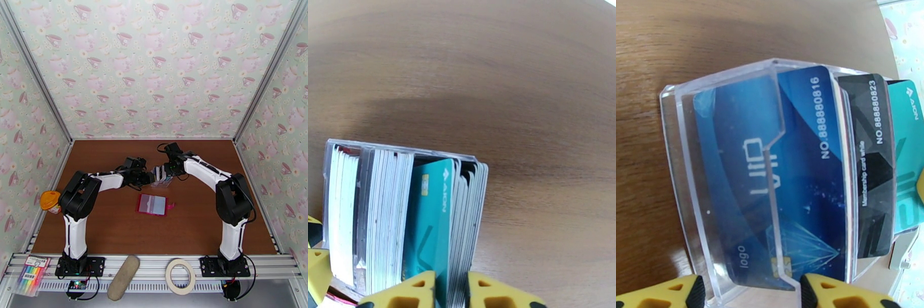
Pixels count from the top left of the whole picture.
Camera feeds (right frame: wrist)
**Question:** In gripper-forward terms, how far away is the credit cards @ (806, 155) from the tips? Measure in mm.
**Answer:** 7

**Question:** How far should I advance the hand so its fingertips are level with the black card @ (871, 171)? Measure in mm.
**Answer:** 16

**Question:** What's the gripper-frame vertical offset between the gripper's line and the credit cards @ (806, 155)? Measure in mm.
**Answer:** up by 54

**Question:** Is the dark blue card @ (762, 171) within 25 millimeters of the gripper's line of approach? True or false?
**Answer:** false

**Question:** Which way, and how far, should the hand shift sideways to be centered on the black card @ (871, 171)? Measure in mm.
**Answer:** right by 43

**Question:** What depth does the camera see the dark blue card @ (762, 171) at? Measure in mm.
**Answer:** 77

